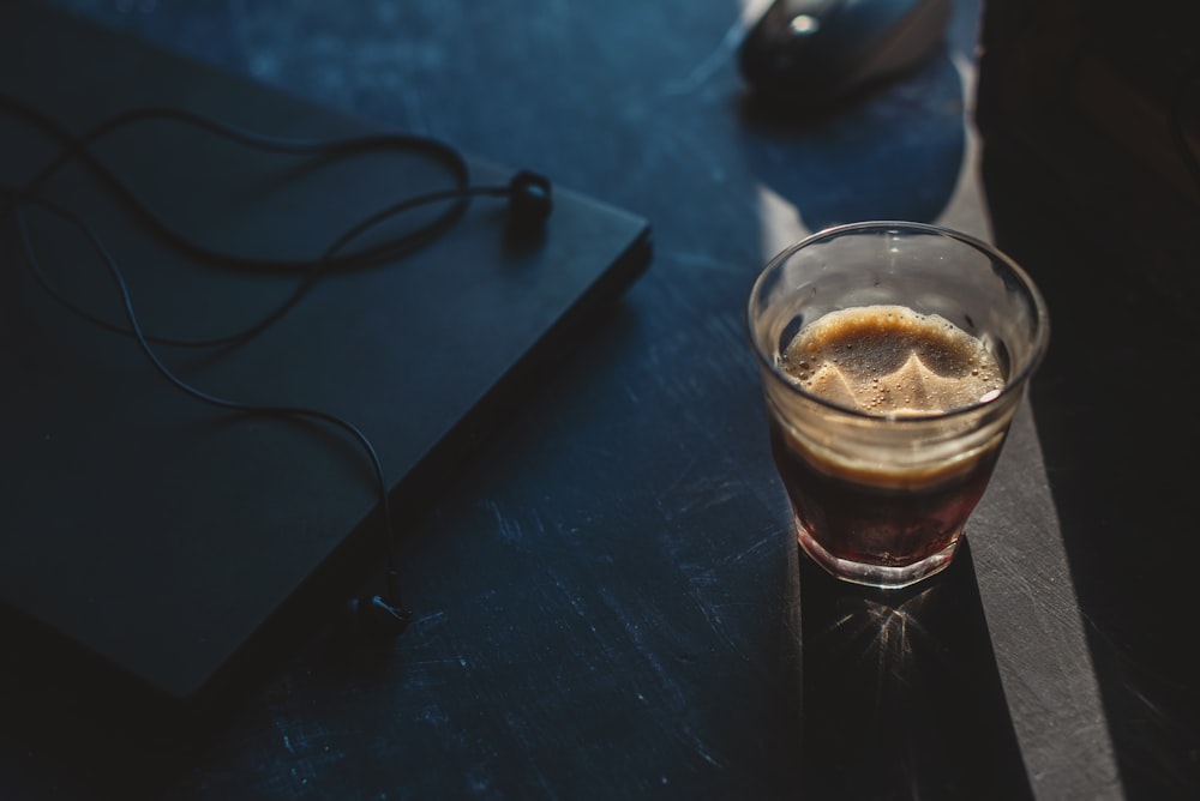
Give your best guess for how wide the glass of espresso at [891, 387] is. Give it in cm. 6.4
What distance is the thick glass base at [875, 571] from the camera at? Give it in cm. 41.9
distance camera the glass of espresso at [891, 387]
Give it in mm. 409
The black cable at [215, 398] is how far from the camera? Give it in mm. 463
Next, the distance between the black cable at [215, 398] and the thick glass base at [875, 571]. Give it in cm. 18.7
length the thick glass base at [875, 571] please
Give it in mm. 37
